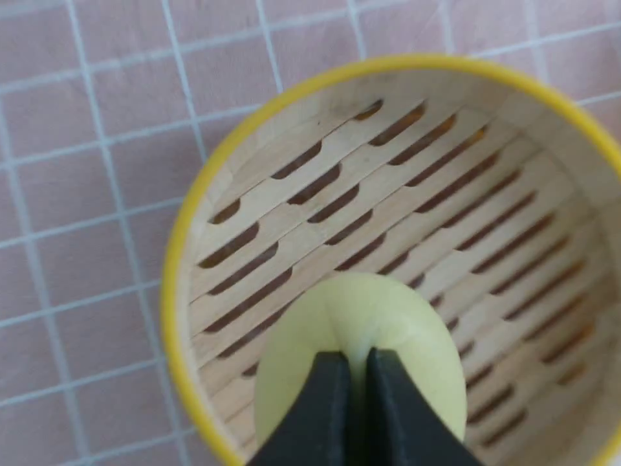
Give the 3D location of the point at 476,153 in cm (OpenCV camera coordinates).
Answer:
(7.9, -3.8, 27.8)

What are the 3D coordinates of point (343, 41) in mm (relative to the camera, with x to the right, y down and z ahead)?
(18, -103, 316)

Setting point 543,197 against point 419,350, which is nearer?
point 419,350

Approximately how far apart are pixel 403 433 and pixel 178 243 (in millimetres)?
174

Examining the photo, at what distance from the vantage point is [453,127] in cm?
27.5

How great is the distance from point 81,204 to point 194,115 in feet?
0.24

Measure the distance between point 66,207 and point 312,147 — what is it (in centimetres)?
13.0

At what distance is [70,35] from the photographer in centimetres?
31.1

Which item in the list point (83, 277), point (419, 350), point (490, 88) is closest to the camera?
point (419, 350)

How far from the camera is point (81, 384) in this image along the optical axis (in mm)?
297

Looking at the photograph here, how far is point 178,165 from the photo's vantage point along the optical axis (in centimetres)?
30.8

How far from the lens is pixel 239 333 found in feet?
0.89

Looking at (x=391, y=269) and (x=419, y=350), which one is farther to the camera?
(x=391, y=269)

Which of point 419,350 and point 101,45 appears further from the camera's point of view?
point 101,45

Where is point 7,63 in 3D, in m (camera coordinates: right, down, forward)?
(-0.155, -0.087, 0.308)

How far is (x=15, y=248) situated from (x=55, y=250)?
20mm

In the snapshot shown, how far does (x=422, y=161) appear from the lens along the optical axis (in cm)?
27.8

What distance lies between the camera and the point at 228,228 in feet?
0.89

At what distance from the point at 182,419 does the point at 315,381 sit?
0.22 m

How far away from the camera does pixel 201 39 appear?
31.4 cm

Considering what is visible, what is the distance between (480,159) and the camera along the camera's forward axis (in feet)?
0.91

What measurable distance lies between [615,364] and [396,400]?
0.738ft

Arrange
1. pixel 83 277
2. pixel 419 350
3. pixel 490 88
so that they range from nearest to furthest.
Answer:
pixel 419 350 → pixel 490 88 → pixel 83 277
